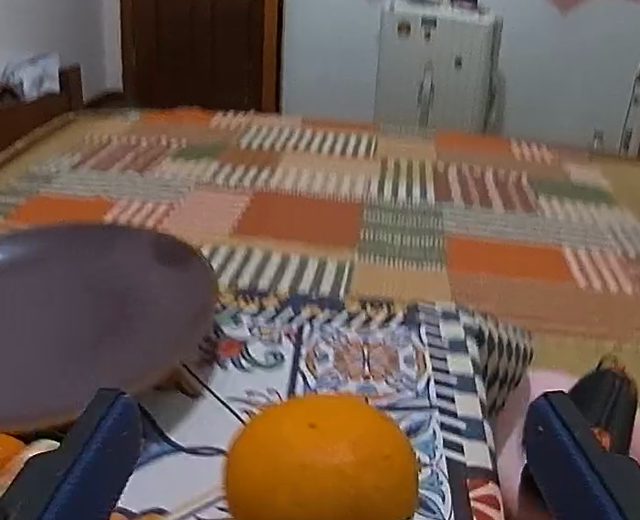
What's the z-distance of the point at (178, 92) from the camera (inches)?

About 109 inches.

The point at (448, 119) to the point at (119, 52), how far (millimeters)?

About 1874 millimeters.

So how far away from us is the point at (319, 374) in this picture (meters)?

About 0.27 meters.

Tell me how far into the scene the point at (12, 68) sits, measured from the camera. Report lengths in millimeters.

About 1673 millimeters.

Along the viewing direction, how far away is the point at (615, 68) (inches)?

About 74 inches.

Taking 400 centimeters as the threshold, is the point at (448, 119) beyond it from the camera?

No.

